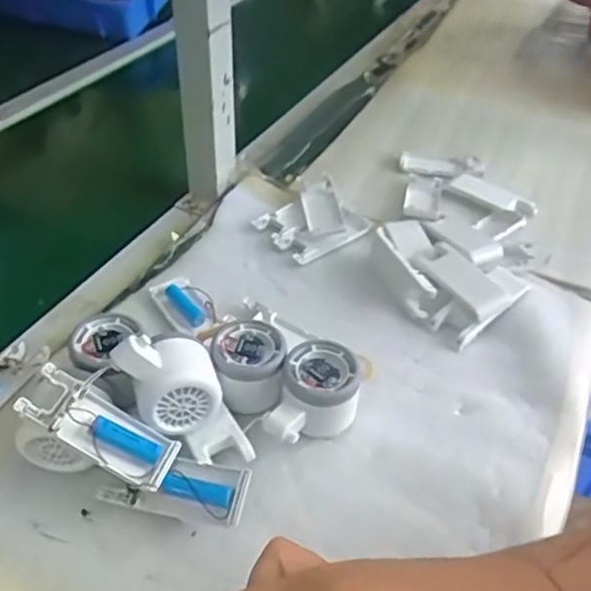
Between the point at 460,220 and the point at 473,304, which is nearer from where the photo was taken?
the point at 473,304

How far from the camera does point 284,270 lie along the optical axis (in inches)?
24.87

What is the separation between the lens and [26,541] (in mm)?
422

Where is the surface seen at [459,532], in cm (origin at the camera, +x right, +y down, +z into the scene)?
(11.2, 16.3, 43.9)

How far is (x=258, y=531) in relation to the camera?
0.432m

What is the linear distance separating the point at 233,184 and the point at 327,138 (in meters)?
0.402

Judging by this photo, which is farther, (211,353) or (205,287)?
(205,287)

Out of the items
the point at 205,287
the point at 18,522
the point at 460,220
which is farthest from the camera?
the point at 460,220

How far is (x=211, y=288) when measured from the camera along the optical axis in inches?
24.00

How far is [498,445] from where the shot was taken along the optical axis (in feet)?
1.605

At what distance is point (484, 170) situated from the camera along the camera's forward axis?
790 mm

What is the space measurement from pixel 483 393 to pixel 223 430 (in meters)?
0.216

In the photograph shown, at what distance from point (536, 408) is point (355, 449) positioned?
0.151 meters

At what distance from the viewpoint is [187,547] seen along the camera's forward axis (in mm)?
422

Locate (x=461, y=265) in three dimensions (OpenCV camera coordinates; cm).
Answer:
(15.7, -2.8, 60.9)

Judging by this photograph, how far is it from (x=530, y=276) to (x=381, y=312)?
0.157 m

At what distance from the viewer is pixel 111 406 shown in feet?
1.429

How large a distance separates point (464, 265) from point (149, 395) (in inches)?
12.79

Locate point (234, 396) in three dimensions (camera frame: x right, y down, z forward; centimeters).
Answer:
(-4.6, 7.6, 48.3)

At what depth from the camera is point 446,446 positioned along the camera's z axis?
0.490m

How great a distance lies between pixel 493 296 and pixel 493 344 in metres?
0.047

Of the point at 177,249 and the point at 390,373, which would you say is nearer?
the point at 390,373

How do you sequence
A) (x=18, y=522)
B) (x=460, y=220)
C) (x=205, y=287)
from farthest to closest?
1. (x=460, y=220)
2. (x=205, y=287)
3. (x=18, y=522)
